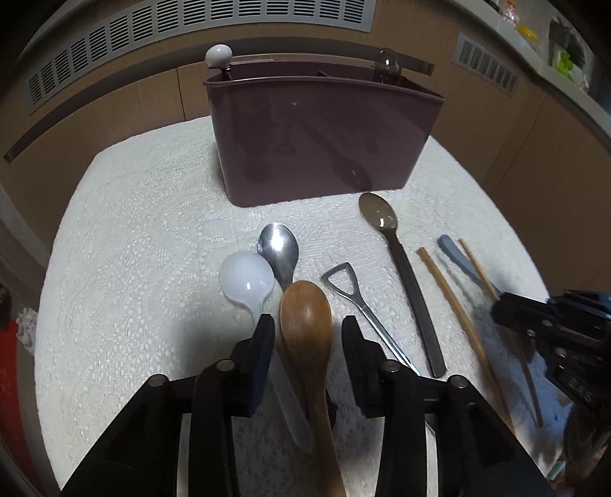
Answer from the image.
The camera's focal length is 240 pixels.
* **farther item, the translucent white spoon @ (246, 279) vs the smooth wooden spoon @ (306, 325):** the translucent white spoon
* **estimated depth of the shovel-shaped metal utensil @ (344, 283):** 16cm
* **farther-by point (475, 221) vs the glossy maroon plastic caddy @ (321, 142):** 6cm
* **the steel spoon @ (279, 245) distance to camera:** 16cm
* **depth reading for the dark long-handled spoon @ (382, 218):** 19cm
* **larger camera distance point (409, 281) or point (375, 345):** point (409, 281)
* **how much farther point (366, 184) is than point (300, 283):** 7cm
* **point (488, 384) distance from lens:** 12cm
